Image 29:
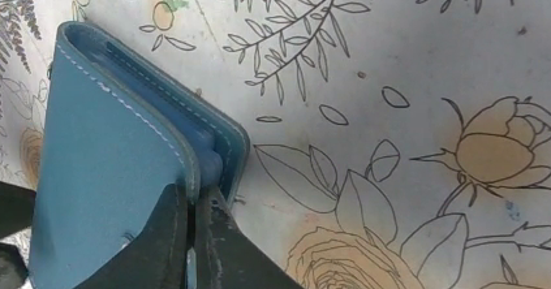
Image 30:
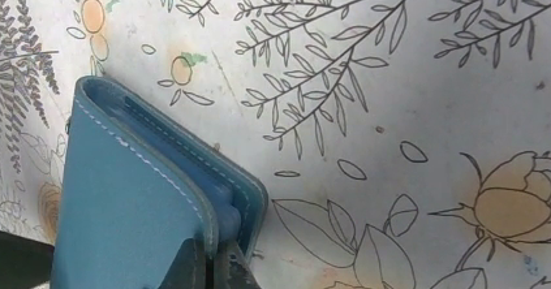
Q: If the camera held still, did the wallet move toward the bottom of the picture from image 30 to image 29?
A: no
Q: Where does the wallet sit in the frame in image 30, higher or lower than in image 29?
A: lower
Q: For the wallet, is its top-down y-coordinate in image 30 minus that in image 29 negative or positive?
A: positive
